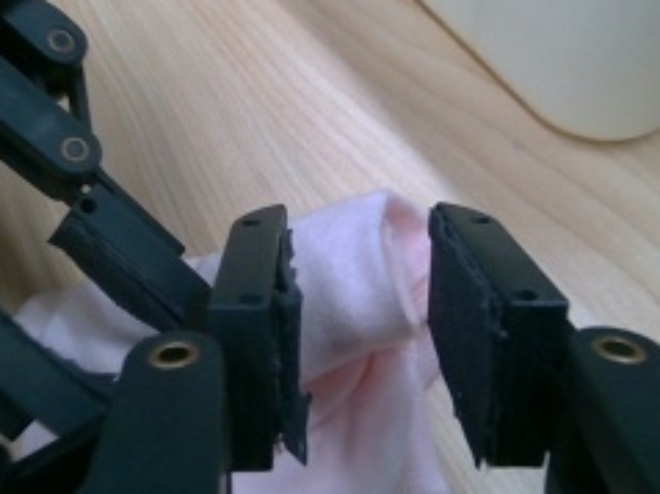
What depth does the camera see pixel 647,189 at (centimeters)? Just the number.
17.4
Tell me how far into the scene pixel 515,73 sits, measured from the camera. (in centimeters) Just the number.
18.4
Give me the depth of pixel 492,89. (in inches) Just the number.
7.7
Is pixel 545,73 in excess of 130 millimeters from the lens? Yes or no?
Yes.
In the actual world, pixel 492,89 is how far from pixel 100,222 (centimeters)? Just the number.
13.6
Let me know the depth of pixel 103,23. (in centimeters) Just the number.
21.5
